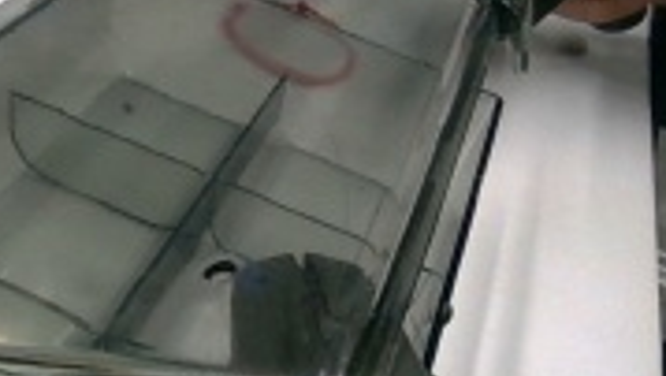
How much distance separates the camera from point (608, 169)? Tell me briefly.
Point (608, 169) sits about 31.5 cm away.
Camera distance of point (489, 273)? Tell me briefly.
Close to 25.2 cm.
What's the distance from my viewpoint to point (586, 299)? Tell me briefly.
Around 25.5 cm.
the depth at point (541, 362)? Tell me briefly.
Close to 22.8 cm.
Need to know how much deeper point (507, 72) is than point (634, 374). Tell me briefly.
11.3 cm farther.
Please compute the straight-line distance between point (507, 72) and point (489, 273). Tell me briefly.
Close to 12.3 cm.
